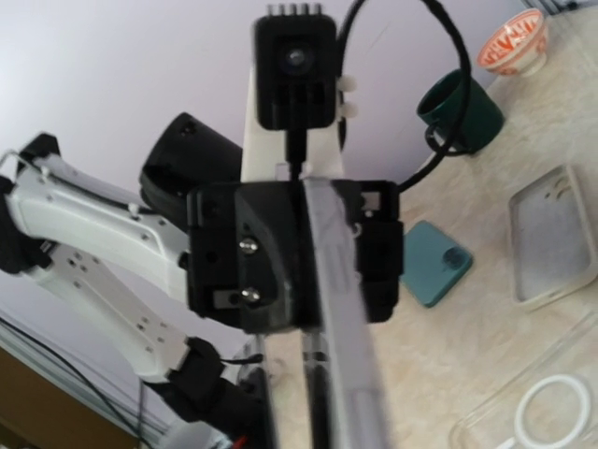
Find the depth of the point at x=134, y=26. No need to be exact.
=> About 66 centimeters.
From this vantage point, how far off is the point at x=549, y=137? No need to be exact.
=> About 49 centimeters.
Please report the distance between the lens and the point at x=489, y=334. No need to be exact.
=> About 38 centimeters.
